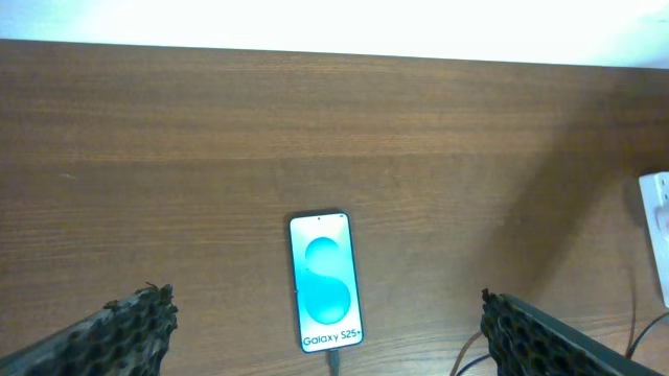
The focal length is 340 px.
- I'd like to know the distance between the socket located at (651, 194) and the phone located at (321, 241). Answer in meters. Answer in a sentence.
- Between the socket located at (651, 194) and the phone located at (321, 241), the distance is 0.529 m.
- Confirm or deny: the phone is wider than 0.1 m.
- Nope
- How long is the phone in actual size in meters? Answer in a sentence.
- From one end to the other, the phone is roughly 0.157 m.
